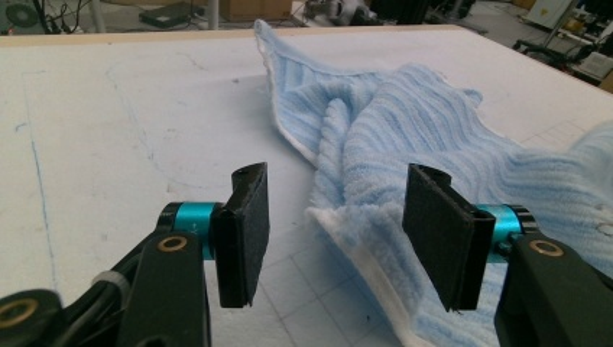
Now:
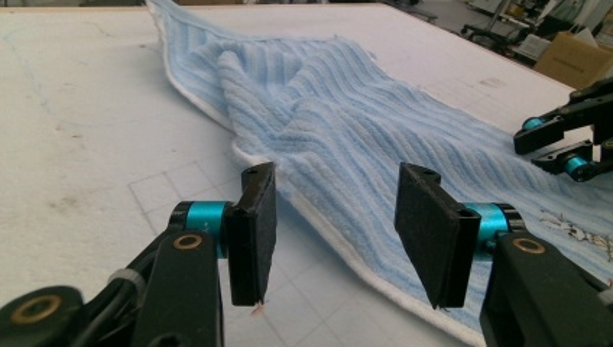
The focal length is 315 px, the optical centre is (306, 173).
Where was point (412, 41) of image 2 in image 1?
[504, 72]
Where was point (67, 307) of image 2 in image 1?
on the gripper
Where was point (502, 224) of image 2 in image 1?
on the gripper
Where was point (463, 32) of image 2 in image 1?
[515, 48]
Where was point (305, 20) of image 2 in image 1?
[390, 48]
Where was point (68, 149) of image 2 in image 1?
hidden
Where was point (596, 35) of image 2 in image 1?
out of view
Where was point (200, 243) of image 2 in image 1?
on the gripper
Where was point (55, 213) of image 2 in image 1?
hidden
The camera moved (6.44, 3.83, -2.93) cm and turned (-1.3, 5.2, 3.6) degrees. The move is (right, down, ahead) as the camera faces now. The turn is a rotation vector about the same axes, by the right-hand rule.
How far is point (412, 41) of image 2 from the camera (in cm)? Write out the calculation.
Match in image 1: (504, 72)
Lens distortion: small
With the camera's turn undone = (504, 72) rotated by (1.3, -5.2, -3.6) degrees = (461, 58)
Disparity in x = 461 − 412 = 49 px
Pixels from centre = 461 − 306 = 155 px
Depth = (focal length × move right − pixels from centre × move ahead) / disparity = (315 × 6.44 − 155 × (-2.93)) / 49 = (2028.6 − (-454.15)) / 49 = 2482.75 / 49 = 50.7 cm
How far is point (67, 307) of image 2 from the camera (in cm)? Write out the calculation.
Match in image 1: it moves with the camera, so can't triangulate
Depth by eye ≈ 5.0 cm
